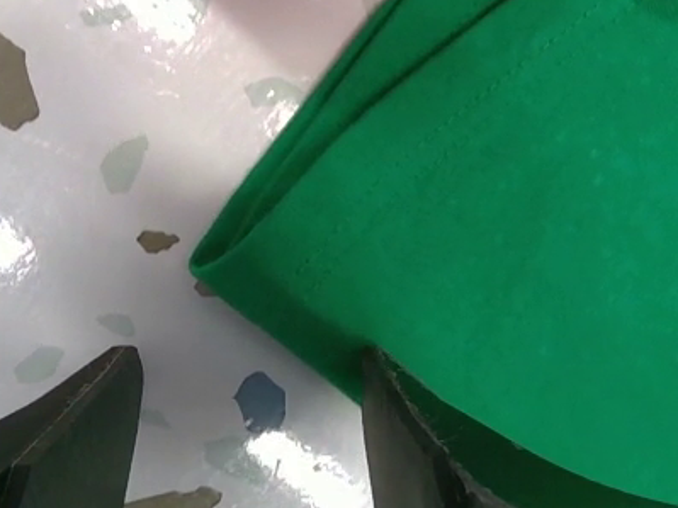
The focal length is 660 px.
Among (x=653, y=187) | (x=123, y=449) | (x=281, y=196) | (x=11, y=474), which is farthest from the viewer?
(x=653, y=187)

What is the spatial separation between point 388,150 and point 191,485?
92mm

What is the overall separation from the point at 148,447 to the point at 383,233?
74mm

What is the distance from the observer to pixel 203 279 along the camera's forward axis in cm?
14.7

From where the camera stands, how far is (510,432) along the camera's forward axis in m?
0.17

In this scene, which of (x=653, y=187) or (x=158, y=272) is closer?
(x=158, y=272)

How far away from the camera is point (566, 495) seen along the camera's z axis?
7.5 cm

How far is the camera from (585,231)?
167 mm

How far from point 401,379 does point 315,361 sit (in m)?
0.04

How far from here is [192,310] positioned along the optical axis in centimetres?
14.9

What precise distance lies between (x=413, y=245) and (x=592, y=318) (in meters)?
0.05

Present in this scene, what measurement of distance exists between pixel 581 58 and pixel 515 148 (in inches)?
1.02

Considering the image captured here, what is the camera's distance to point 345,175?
0.490 ft

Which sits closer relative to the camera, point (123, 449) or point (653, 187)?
point (123, 449)

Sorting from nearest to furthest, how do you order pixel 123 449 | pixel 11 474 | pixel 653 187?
pixel 11 474
pixel 123 449
pixel 653 187

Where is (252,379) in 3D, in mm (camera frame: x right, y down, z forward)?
(-21, 30, 156)

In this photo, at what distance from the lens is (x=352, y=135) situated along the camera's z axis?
0.484 ft

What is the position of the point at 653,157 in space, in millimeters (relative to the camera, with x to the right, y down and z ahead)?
(77, -24, 168)

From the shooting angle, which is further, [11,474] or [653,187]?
[653,187]

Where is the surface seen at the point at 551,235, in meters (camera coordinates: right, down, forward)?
(0.051, -0.005, 0.165)

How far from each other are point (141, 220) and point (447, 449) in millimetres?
86

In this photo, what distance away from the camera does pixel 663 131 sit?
167mm

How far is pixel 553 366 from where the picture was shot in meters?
0.17
